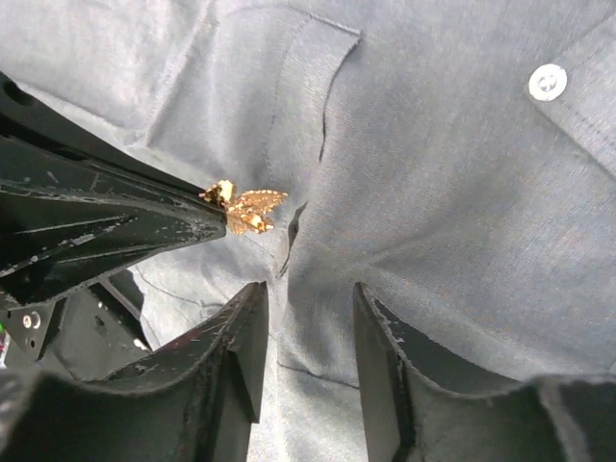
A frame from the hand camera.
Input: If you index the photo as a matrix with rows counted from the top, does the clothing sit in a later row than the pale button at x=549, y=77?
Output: yes
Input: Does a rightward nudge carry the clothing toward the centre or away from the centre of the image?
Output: away from the centre
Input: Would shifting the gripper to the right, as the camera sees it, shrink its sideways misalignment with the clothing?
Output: yes
